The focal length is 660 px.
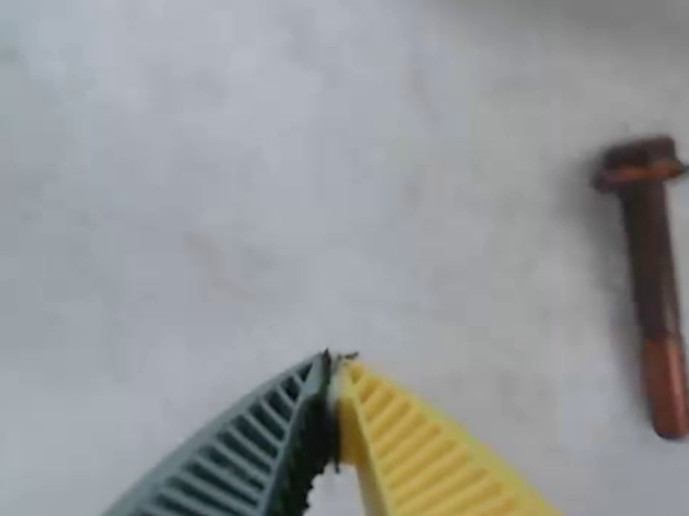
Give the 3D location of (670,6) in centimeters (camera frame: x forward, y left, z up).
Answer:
(15.0, -7.5, 5.8)

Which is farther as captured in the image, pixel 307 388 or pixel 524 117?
pixel 524 117

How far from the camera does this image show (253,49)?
0.151 m

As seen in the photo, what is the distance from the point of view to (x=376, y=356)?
15.9cm

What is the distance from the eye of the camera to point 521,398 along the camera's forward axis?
0.160 m

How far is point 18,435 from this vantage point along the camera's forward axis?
6.31 inches

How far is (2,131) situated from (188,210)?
0.044m

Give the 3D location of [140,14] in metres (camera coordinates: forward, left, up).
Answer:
(0.150, 0.045, 0.054)

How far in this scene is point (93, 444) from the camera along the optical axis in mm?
161

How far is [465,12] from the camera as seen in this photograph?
0.150 metres

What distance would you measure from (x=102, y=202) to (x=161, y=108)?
25 millimetres

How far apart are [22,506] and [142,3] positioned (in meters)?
0.120

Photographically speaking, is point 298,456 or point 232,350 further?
point 232,350

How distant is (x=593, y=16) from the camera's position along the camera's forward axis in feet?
0.492

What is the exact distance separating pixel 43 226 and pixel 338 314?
2.75 inches

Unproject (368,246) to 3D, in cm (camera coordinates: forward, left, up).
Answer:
(15.5, -0.6, 0.3)

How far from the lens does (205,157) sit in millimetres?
153

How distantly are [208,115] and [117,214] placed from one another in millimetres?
31

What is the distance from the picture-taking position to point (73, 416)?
160mm

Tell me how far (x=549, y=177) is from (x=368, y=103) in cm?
4.6
